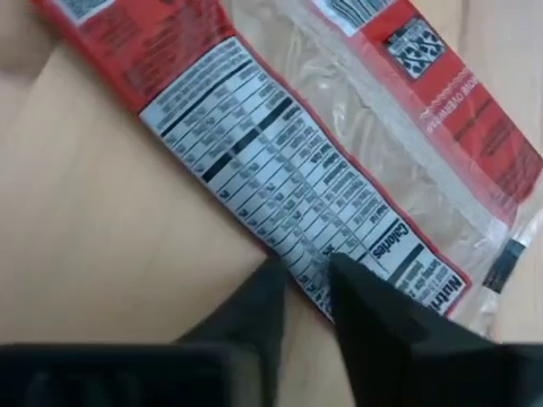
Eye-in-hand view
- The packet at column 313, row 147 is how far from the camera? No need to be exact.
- Roughly 4 in.
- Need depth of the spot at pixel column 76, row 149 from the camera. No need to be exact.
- Roughly 4 in.
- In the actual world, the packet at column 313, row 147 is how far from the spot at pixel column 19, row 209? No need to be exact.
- Roughly 3 in.
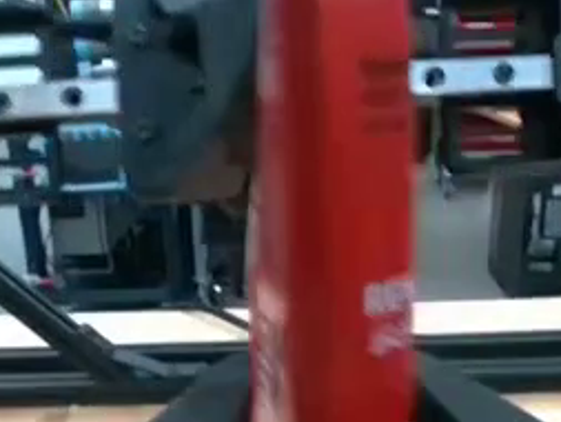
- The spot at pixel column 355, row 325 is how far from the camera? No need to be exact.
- Roughly 3 in.
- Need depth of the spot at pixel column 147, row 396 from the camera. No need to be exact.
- Roughly 21 in.
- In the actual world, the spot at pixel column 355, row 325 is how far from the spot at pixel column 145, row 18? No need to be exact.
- Roughly 5 in.
